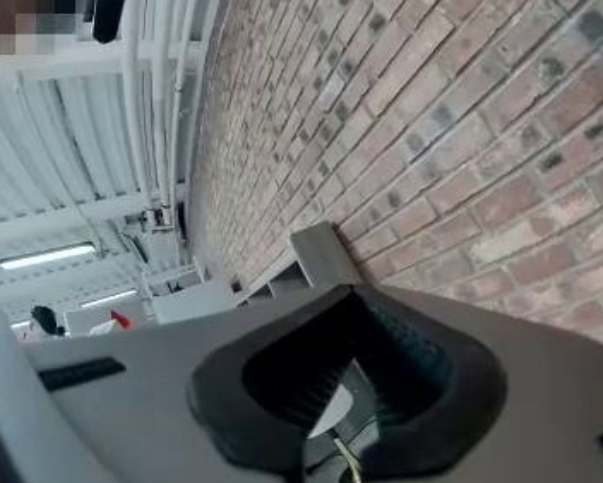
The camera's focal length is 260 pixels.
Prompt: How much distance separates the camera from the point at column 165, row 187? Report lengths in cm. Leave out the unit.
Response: 224.6

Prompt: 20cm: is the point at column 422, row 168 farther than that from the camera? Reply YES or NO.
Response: YES

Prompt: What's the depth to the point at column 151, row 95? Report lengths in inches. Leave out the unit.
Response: 63.1

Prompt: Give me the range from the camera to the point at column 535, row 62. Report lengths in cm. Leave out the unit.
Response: 19.5

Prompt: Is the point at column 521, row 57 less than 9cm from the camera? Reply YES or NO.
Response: NO

